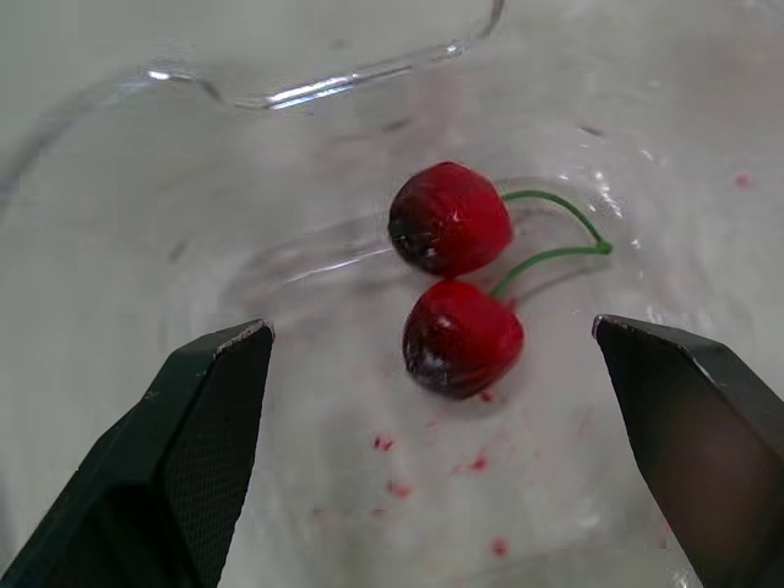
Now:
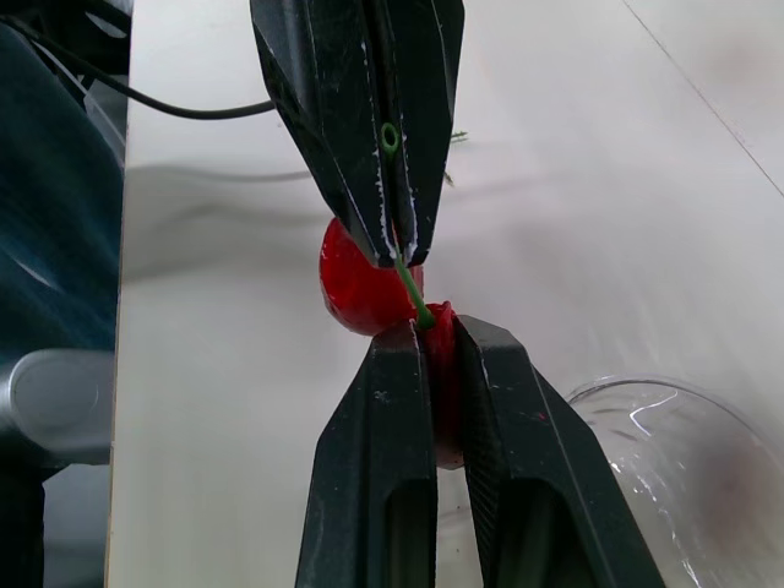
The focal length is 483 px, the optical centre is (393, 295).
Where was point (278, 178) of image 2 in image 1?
out of view
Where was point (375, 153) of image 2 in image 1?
moved
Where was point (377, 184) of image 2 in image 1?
moved
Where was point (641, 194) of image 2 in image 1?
out of view
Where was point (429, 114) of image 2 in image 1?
moved
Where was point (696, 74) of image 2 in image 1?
out of view
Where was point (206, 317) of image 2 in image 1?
out of view
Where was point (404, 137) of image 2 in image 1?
moved
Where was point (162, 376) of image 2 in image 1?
out of view
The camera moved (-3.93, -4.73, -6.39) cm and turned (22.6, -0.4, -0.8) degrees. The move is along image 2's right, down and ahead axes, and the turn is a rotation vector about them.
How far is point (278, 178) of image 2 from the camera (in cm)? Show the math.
In image 1: out of view, so can't triangulate
Estimated depth ≈ 29.9 cm
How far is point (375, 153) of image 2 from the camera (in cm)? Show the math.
In image 1: it moved, so can't triangulate
Estimated depth ≈ 7.0 cm
